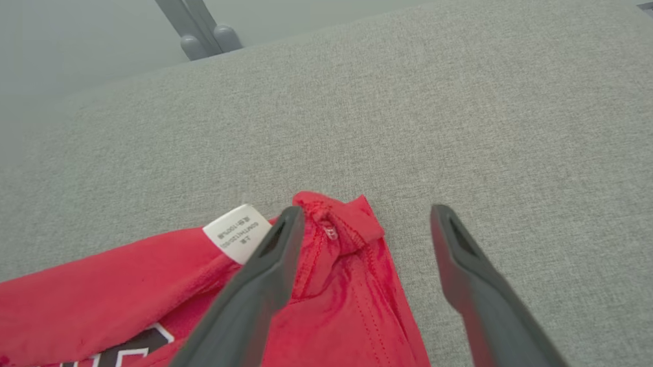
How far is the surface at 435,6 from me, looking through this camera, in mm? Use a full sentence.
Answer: The surface at 435,6 has a depth from the camera of 323 millimeters.
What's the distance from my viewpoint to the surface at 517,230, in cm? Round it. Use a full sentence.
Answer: In camera coordinates, the surface at 517,230 has a depth of 18 centimeters.
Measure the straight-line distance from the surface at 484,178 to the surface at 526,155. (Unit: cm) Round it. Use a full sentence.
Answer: A string stretched from the surface at 484,178 to the surface at 526,155 would measure 3 centimeters.
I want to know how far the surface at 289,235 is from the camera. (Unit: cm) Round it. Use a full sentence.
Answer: The camera is separated from the surface at 289,235 by 9 centimeters.
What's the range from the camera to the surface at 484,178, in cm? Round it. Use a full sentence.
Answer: The surface at 484,178 has a depth from the camera of 20 centimeters.
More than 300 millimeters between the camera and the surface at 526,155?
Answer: Nope.
